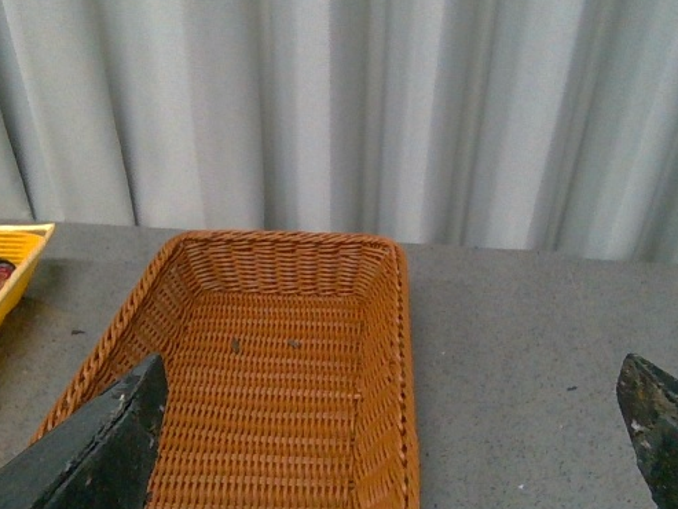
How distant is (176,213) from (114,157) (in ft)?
0.34

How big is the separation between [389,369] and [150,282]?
0.774ft

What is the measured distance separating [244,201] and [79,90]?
226 mm

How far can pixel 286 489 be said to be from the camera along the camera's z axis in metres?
0.38

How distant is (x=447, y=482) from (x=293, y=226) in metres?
0.41

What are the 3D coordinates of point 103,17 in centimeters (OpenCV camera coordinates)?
(-26.2, -26.4, 60.0)

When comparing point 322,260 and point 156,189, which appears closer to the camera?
point 322,260

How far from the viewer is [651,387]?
0.298ft

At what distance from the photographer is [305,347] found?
50.5 centimetres

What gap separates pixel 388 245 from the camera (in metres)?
0.56

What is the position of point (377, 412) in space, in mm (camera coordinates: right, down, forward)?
(28, 116, 407)

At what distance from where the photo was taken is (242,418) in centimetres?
43.2

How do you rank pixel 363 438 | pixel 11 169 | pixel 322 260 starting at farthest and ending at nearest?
pixel 11 169 > pixel 322 260 > pixel 363 438

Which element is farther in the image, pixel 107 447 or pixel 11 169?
pixel 11 169

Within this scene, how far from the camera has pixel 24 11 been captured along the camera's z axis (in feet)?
1.85

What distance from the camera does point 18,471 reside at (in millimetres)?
69

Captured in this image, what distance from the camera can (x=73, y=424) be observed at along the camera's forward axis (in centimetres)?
7.8

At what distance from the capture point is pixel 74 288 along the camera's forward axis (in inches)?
23.82

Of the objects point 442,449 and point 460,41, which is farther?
point 460,41

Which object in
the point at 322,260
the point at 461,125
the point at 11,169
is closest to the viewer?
the point at 322,260

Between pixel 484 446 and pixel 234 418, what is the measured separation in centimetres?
19.7

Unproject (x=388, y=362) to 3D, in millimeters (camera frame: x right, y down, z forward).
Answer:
(38, 84, 428)

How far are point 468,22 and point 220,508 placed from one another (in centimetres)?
52.4
